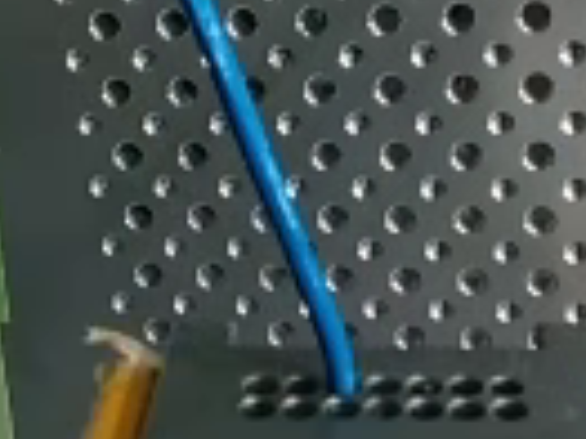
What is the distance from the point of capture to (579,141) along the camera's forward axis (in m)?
0.363

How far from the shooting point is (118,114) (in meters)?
0.391

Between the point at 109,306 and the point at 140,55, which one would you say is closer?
the point at 140,55

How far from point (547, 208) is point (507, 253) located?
1.9 cm

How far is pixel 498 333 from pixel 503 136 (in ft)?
0.210

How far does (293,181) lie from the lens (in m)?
0.391

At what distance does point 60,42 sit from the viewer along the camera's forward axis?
1.264 feet

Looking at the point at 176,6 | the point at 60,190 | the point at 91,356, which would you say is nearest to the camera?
the point at 176,6

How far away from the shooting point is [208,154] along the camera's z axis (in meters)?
0.392

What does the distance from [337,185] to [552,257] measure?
65 millimetres

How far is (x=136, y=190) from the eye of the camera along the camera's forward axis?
402mm

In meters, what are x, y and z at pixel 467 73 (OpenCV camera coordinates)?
(0.047, -0.039, 0.362)

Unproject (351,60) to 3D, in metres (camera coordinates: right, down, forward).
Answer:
(0.016, -0.044, 0.370)

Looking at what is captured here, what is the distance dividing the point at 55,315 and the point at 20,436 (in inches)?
2.06

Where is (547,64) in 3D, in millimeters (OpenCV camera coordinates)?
(68, -41, 355)

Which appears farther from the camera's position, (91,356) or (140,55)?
(91,356)

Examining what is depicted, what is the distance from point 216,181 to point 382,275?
0.183 ft

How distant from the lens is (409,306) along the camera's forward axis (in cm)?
39.9

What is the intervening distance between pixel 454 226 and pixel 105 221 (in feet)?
0.348

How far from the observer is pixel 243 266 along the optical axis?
0.406 metres

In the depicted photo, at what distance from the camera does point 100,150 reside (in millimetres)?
398

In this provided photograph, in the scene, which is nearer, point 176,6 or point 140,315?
point 176,6

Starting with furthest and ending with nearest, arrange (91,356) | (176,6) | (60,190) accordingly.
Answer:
(91,356)
(60,190)
(176,6)
